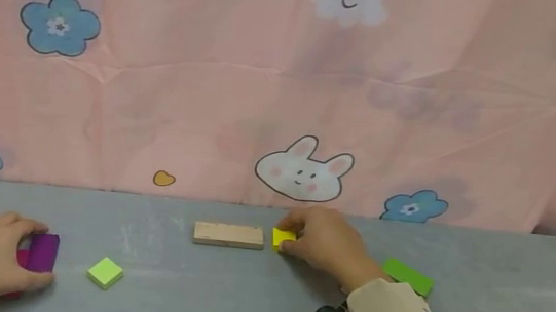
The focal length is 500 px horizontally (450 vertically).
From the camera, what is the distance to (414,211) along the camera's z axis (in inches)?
28.66

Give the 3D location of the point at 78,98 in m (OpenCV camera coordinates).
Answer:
(-0.243, -0.077, 0.576)

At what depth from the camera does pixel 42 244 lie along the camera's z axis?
0.587 m

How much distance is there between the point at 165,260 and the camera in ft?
2.015

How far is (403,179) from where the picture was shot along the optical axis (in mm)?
692

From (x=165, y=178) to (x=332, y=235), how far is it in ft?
0.811

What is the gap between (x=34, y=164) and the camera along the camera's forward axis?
0.645 metres

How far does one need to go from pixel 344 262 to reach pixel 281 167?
17.5 centimetres

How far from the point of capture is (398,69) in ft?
1.898

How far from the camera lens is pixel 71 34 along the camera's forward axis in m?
0.516

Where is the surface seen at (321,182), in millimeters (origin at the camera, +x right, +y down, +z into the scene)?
(57, 40, 695)

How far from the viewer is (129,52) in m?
0.541

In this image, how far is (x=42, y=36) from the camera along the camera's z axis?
0.514 meters

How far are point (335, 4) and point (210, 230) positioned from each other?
34.3 centimetres

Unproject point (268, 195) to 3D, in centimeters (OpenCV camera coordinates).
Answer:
(-1.5, 6.1, 70.3)
